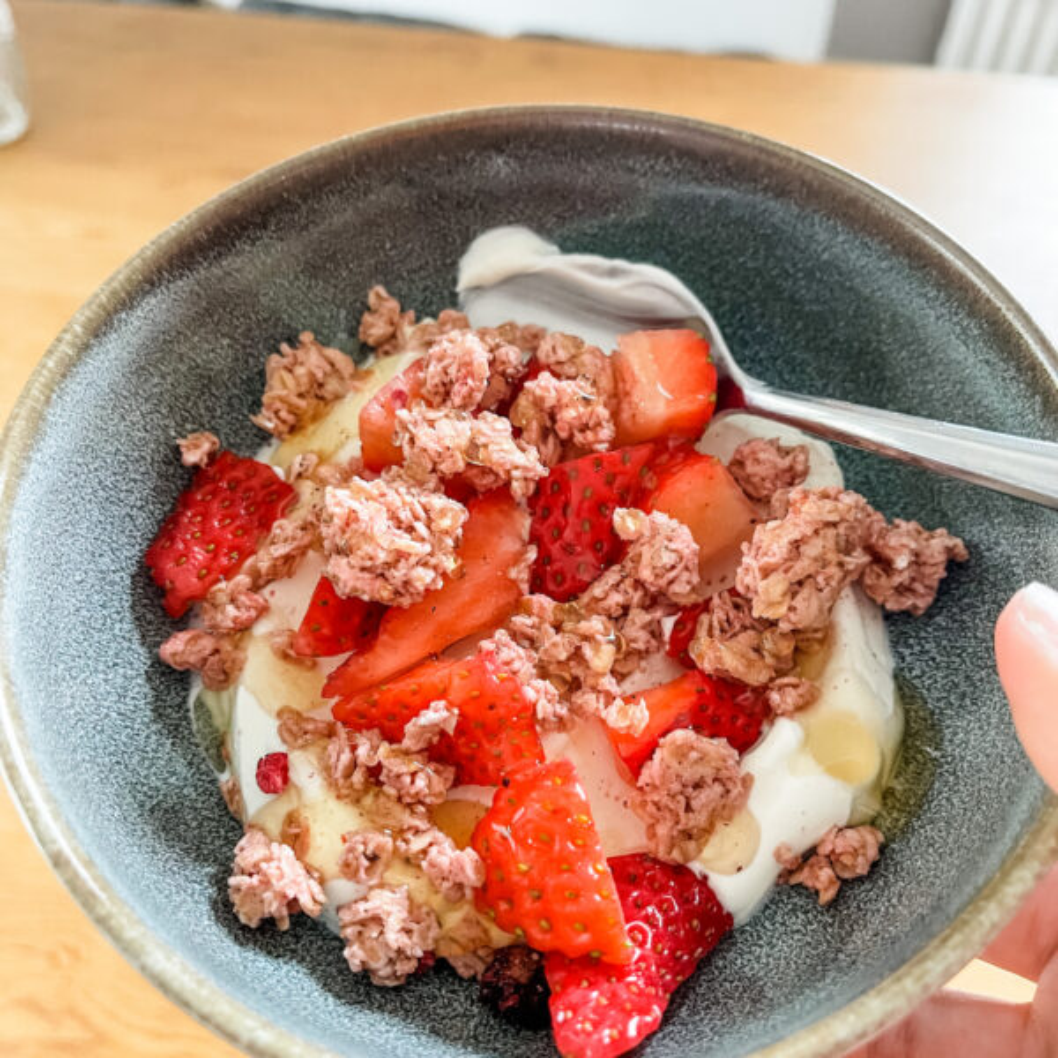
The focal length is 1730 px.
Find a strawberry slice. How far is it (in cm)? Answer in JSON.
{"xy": [478, 716], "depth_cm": 26.4}
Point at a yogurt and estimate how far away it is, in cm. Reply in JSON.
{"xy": [790, 752], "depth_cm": 26.7}
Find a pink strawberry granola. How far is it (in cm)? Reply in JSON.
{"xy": [388, 538], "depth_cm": 26.7}
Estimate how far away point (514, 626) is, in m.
0.28
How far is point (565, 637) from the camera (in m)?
0.27
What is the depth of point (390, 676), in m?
0.27
